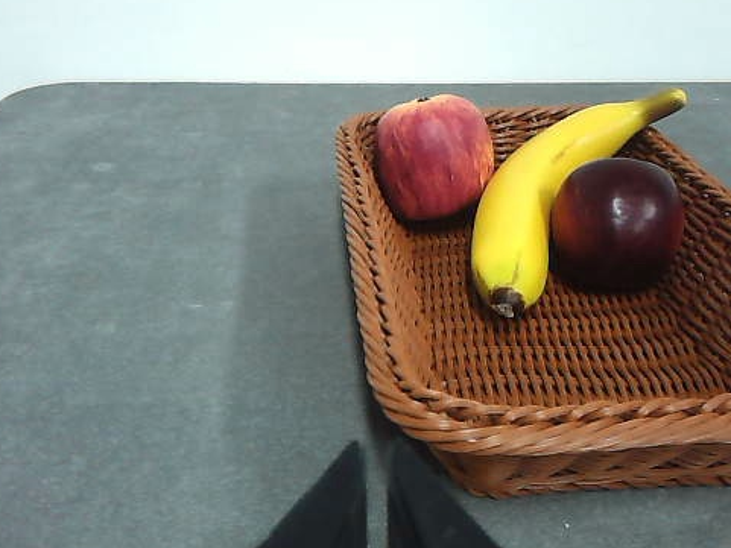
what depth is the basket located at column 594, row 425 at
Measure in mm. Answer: 210 mm
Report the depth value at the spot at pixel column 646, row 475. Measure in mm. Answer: 253 mm
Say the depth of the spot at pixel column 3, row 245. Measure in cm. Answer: 42.1 cm
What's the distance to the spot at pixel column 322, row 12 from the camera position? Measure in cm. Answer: 68.3 cm
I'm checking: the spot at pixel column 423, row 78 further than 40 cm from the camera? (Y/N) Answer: Y
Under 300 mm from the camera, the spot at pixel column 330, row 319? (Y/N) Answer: N
